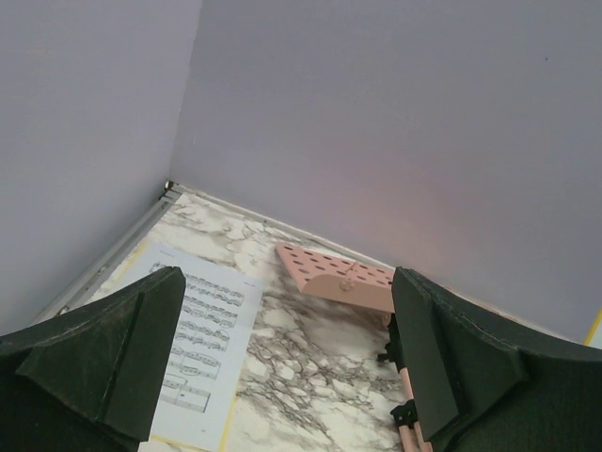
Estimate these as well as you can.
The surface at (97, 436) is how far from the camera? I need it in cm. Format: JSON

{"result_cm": 8.7}

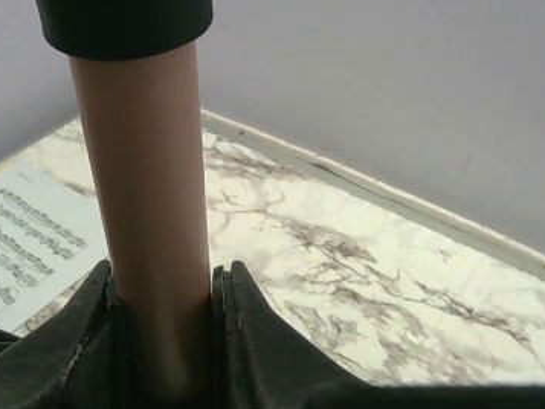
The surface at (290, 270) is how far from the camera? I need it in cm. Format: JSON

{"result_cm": 57.7}

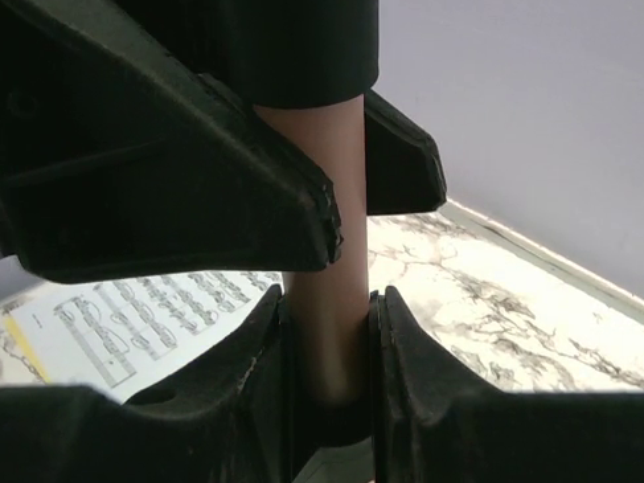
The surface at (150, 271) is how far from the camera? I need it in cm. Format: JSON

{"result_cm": 10.4}

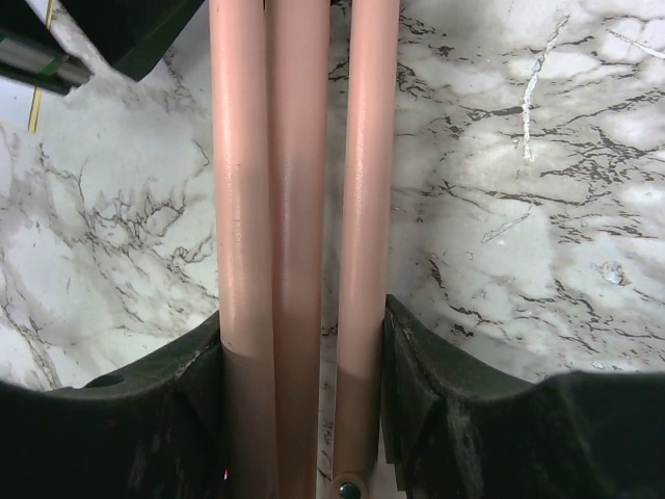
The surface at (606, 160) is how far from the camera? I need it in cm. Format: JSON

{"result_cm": 11.8}

